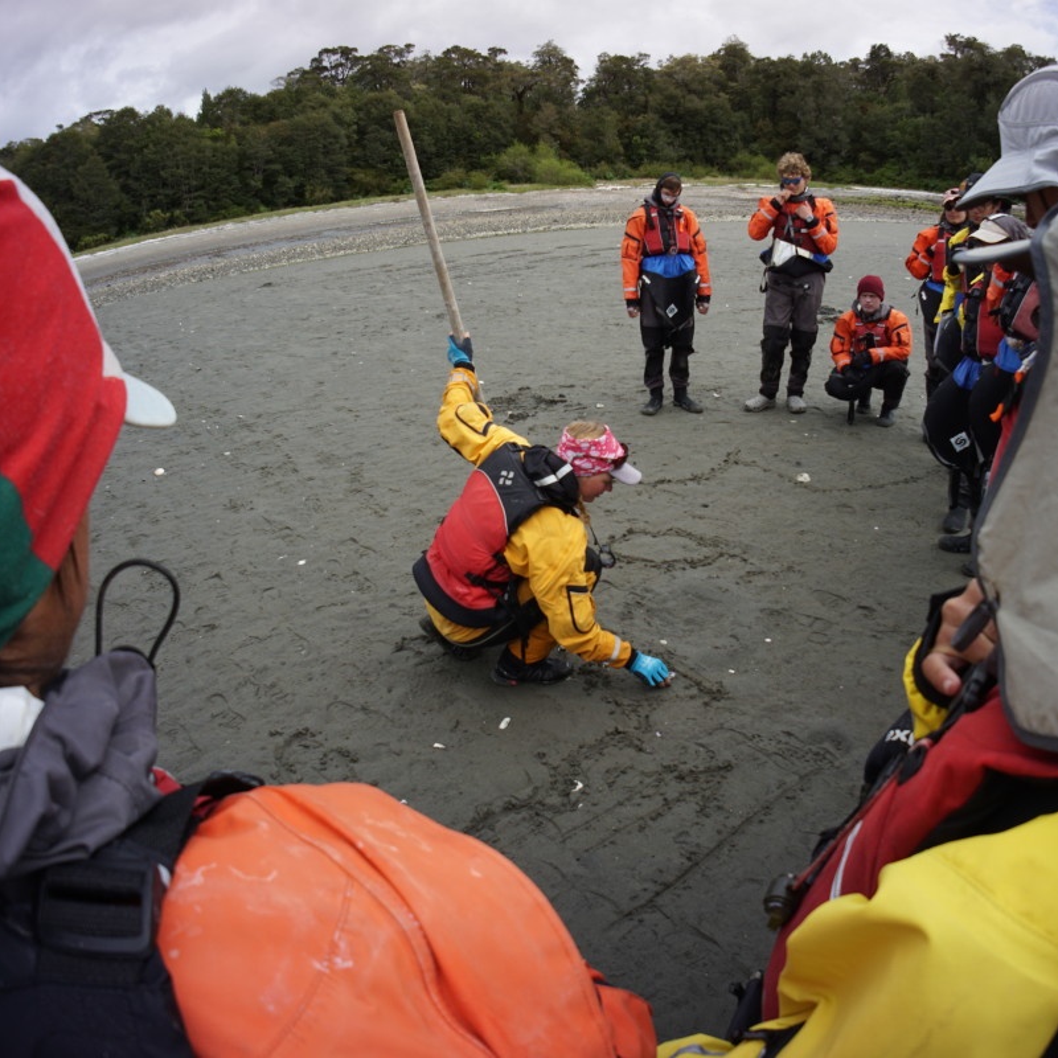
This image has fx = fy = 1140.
The depth of the yellow jacket sleeve at pixel (564, 583) is 13.4 feet.
The depth of the spot at pixel (221, 857) is 5.0 feet.
The depth of the wooden stick is 15.3 feet.
The depth of the spot at pixel (635, 770) is 12.9 feet.
The depth of the person wearing sunglasses at pixel (523, 542) is 13.5 feet.
The depth of the spot at pixel (20, 520) is 5.0 feet.
The spot at pixel (542, 705) lies at roughly 14.1 feet from the camera.
